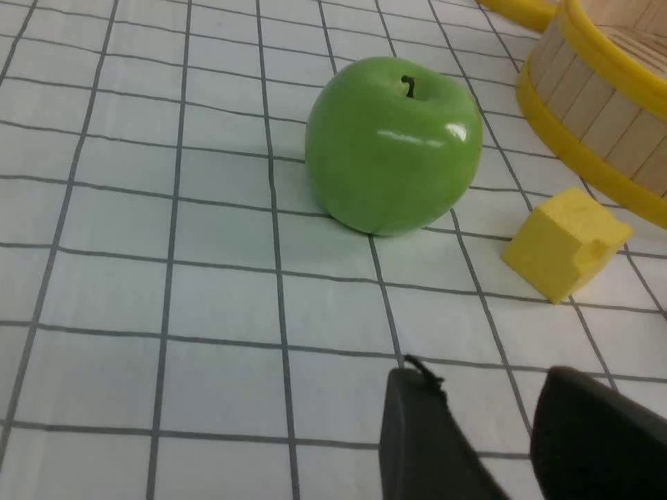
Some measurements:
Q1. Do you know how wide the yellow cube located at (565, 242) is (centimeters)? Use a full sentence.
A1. Measured across, the yellow cube located at (565, 242) comes to 4 cm.

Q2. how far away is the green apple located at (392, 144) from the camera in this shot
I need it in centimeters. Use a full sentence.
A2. Along the camera's viewing axis, the green apple located at (392, 144) is 26 cm out.

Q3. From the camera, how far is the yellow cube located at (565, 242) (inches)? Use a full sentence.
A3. The yellow cube located at (565, 242) has a depth from the camera of 11 in.

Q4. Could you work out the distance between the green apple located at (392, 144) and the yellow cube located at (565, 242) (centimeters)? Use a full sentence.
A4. The Euclidean distance from the green apple located at (392, 144) to the yellow cube located at (565, 242) measures 10 cm.

